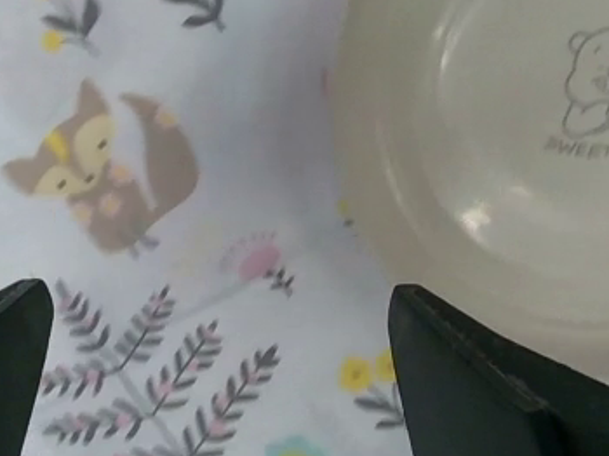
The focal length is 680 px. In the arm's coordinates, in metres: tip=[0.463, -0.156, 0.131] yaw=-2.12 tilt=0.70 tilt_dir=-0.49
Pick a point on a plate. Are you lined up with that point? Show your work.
Plate: at (569, 98)
Going straight down, the gripper lands at: (244, 211)
Offset right in the image ~ 0.112 m
Offset up in the image ~ 0.041 m
Image right, in the arm's axes = (cos(yaw), sin(yaw)) = (cos(-2.12), sin(-2.12)) = (-0.522, -0.853)
Image up, in the arm's axes = (-sin(yaw), cos(yaw)) = (0.853, -0.522)
Move = offset right * image right + offset up * image up = 0.112 * (-0.522, -0.853) + 0.041 * (0.853, -0.522) = (-0.023, -0.117) m
Goal = tip + move = (0.463, -0.156) + (-0.023, -0.117) = (0.440, -0.273) m
Length of the move = sqrt((-0.023)**2 + (-0.117)**2) = 0.119 m
Lined up (within 0.02 m)? 0.119 >= 0.02, so no
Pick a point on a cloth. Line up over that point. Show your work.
Cloth: at (73, 89)
Going straight down, the gripper lands at: (244, 211)
Offset right in the image ~ -0.062 m
Offset up in the image ~ 0.044 m
Image right, in the arm's axes = (cos(yaw), sin(yaw)) = (cos(-2.12), sin(-2.12)) = (-0.522, -0.853)
Image up, in the arm's axes = (-sin(yaw), cos(yaw)) = (0.853, -0.522)
Move = offset right * image right + offset up * image up = -0.062 * (-0.522, -0.853) + 0.044 * (0.853, -0.522) = (0.070, 0.030) m
Goal = tip + move = (0.463, -0.156) + (0.070, 0.030) = (0.533, -0.126) m
Length of the move = sqrt(0.070**2 + 0.030**2) = 0.076 m
Lined up already (within 0.02 m)? 0.076 >= 0.02, so no
